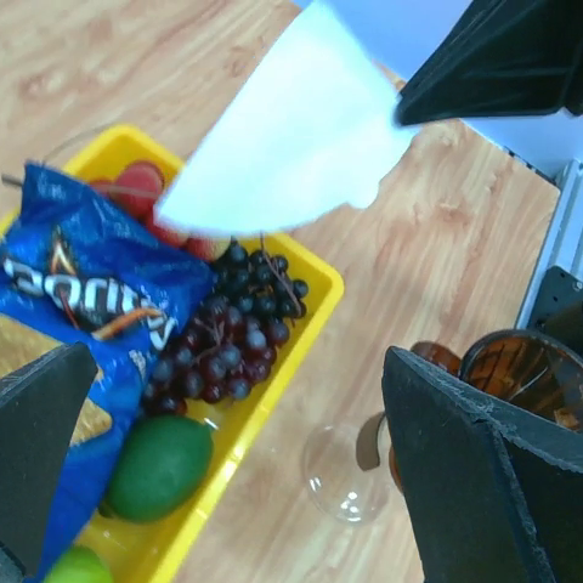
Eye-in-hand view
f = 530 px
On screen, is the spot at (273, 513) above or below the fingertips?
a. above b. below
b
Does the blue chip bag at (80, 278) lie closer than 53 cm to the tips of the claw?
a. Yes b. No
a
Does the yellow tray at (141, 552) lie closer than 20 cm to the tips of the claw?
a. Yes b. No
b
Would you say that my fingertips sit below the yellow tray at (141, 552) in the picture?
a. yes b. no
b
